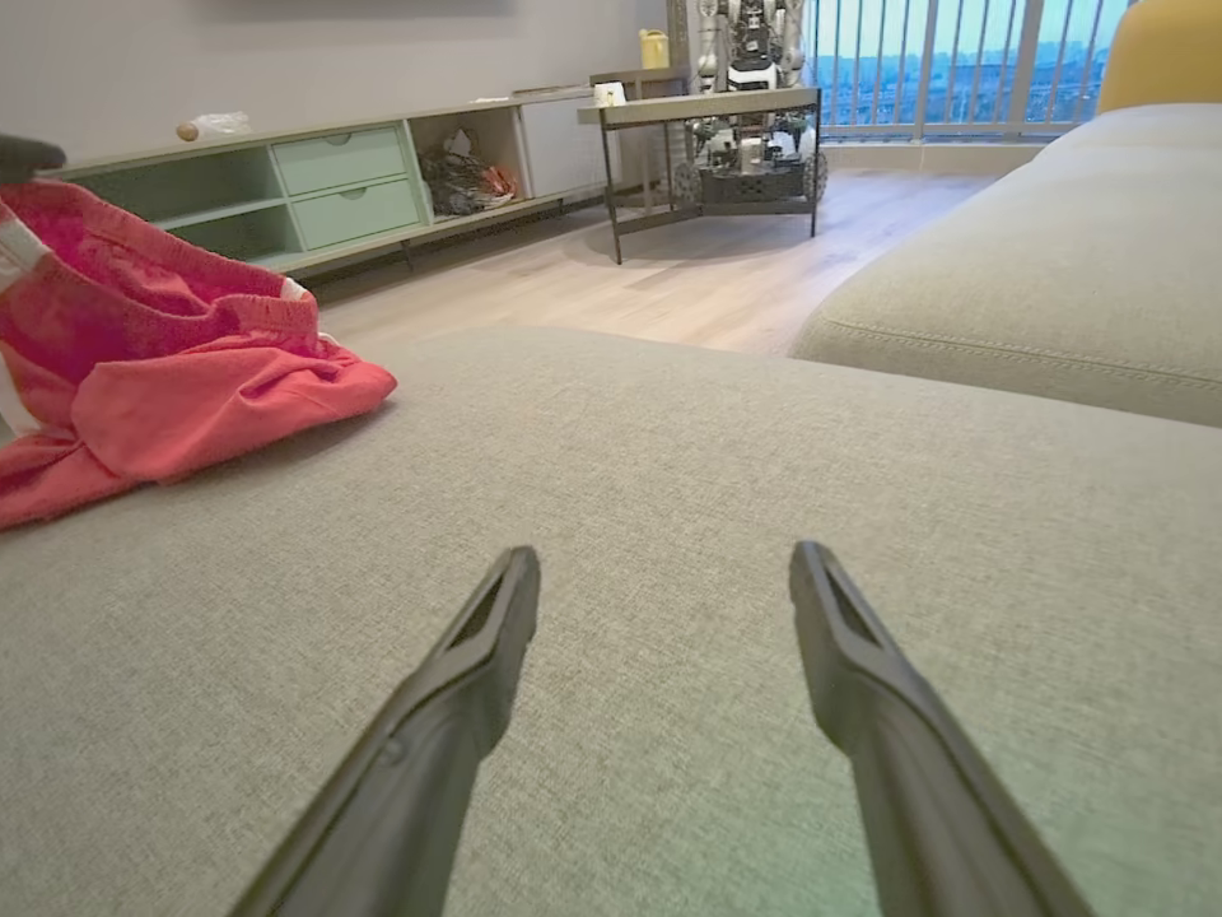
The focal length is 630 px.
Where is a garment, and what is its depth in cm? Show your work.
Location: (145, 371)
Edge pixels: (89, 191), (177, 480)
Span in the image = √((177 − 89)² + (480 − 191)²) = 302 px
Physical span ≈ 14.7 cm
Distance = focal length × physical span ÷ span in the image = 630 × 14.7 ÷ 302 = 30.7 cm
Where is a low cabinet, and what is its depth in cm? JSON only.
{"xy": [348, 191], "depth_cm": 193.8}
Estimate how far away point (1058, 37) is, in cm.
292.4
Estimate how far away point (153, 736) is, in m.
0.182
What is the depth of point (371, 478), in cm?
28.7
